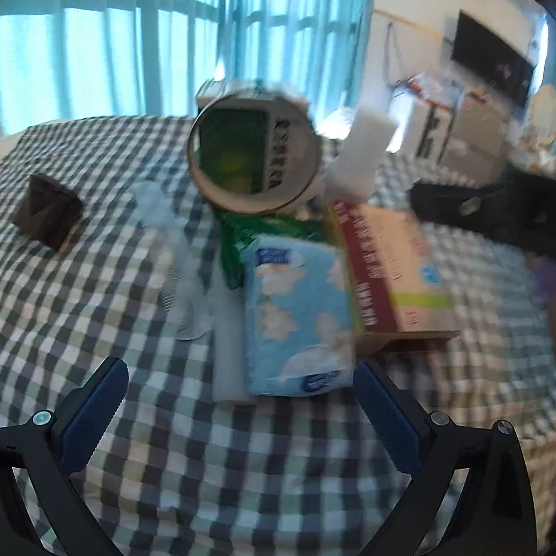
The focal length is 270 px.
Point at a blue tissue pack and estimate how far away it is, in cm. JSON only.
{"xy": [295, 315], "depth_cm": 11.5}
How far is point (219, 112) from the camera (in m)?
0.154
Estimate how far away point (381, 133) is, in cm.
14.9
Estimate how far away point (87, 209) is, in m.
0.208
